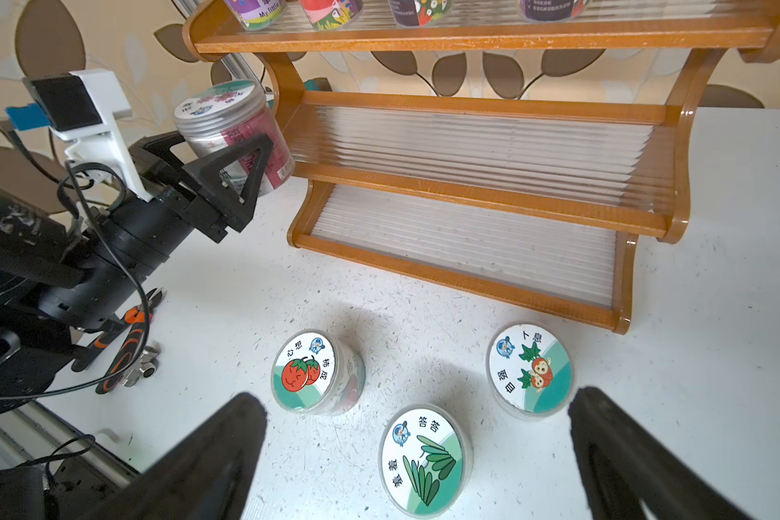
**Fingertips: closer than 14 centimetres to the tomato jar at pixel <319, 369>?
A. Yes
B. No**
B

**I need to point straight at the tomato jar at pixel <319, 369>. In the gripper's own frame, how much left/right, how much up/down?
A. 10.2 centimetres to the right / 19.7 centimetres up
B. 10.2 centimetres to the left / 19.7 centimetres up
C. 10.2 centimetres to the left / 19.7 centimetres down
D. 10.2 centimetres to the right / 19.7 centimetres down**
C

